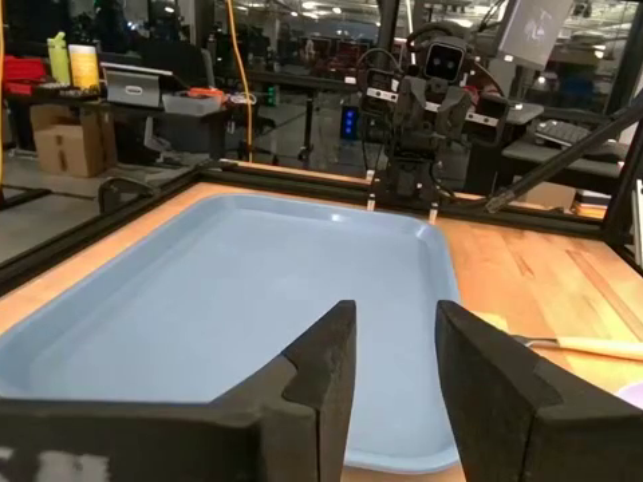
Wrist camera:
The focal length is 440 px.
Prompt: The spot at pixel (2, 328) — depth? Round it. Answer in a sentence.
Response: The z-distance from the camera to the spot at pixel (2, 328) is 0.4 m.

Prompt: Could you tell me how far apart the spot at pixel (134, 55) and the spot at pixel (210, 253) really are? Round it. Answer in a sentence.
Response: Measured point to point, the spot at pixel (134, 55) and the spot at pixel (210, 253) are 2.5 m apart.

Prompt: Out of the spot at pixel (34, 185) and the spot at pixel (107, 26), which one is the farther away? Answer in a sentence.
Response: Comparing the spot at pixel (34, 185) with the spot at pixel (107, 26), the object at greater depth is the spot at pixel (34, 185).

Prompt: So how far away from us is the spot at pixel (16, 165) in this picture? Round it. Answer in a sentence.
Response: The camera sees the spot at pixel (16, 165) at a depth of 4.7 m.

Prompt: Tell me the distance from the viewpoint to the spot at pixel (134, 55). Round it. Answer in a sentence.
Response: The distance from the camera to the spot at pixel (134, 55) is 2.6 m.

Prompt: Which has the lower depth value, the spot at pixel (204, 165) or the spot at pixel (210, 253)? Answer in a sentence.
Response: Depth-wise, of the spot at pixel (204, 165) and the spot at pixel (210, 253), the nearer is the spot at pixel (210, 253).

